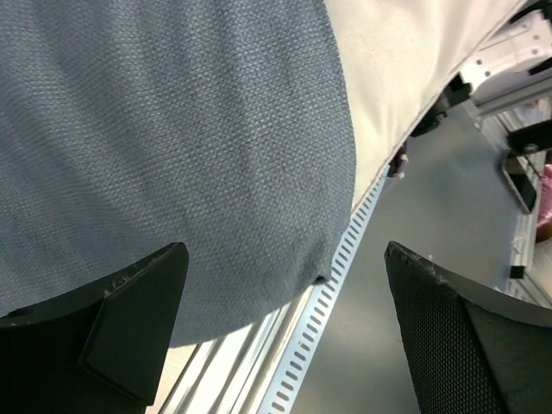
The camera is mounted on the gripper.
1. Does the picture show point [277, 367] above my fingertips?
no
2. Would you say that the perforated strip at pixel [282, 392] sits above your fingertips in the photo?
no
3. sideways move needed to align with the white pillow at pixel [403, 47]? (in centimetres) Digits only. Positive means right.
6.7
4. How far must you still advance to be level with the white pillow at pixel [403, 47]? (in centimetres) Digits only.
10.8
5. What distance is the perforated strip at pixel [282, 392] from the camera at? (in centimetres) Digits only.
35.3
